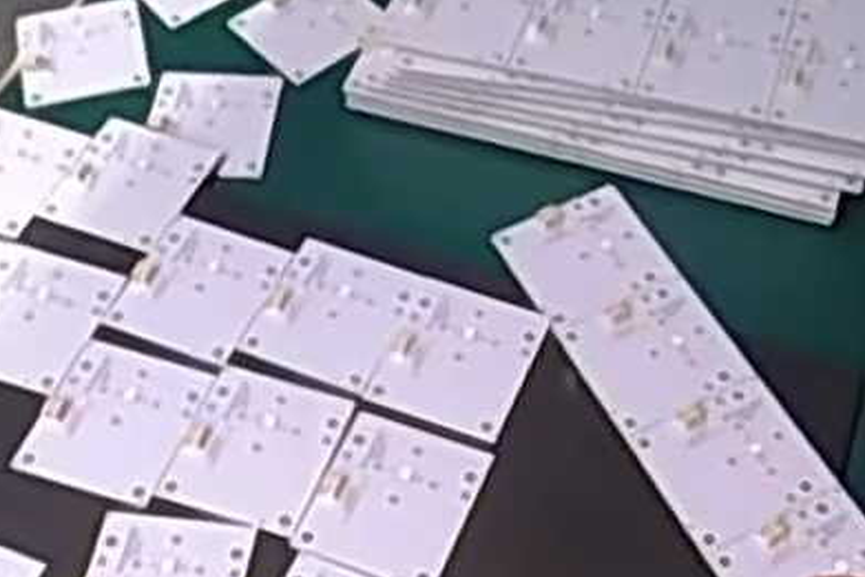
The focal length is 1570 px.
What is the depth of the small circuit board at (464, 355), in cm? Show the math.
Edge pixels: (394, 335), (522, 387)
True span ≈ 4.4 cm
Span in pixels = √((522 − 394)² + (387 − 335)²) = 138 px
Distance from the camera = focal length × true span ÷ span in pixels = 1570 × 4.4 ÷ 138 = 50.1 cm
